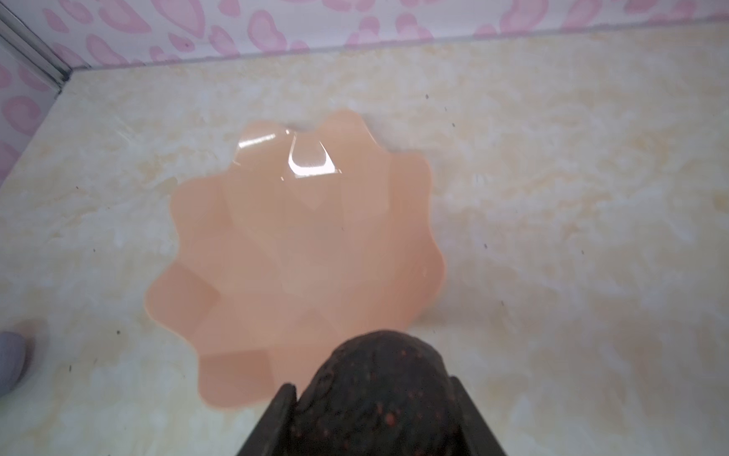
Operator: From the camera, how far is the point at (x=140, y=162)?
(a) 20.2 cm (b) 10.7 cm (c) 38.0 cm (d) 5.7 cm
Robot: c
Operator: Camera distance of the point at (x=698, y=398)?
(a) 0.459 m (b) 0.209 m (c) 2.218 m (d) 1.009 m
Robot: b
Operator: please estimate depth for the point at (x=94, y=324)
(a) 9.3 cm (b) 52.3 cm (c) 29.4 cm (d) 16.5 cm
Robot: c
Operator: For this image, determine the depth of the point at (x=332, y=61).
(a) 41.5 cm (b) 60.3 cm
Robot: a
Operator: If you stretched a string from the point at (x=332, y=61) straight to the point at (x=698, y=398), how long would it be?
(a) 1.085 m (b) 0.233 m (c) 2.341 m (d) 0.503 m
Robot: d
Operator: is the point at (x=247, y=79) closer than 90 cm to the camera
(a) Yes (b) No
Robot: a
